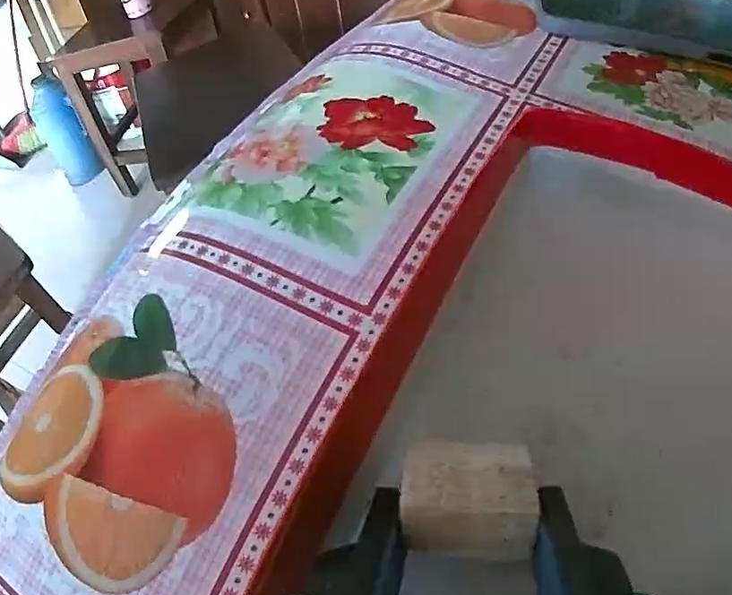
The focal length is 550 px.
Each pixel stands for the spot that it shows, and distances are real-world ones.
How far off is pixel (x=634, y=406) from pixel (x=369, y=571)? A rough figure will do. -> about 8cm
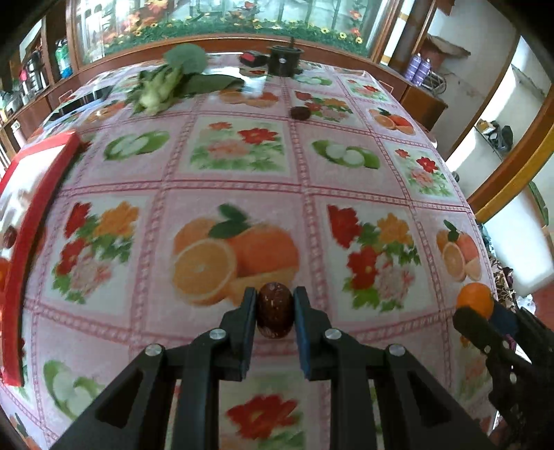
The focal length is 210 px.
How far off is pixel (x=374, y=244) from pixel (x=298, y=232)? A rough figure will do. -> about 7cm
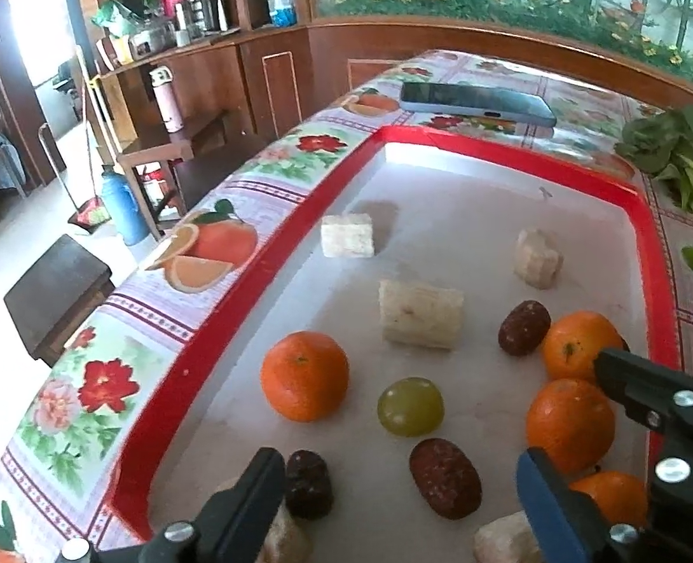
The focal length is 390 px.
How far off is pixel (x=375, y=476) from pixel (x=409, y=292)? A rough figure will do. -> about 8cm
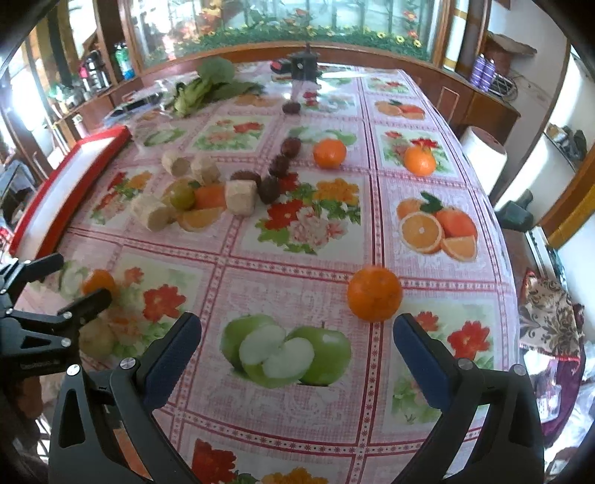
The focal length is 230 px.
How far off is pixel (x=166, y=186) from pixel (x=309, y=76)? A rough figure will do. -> about 37cm
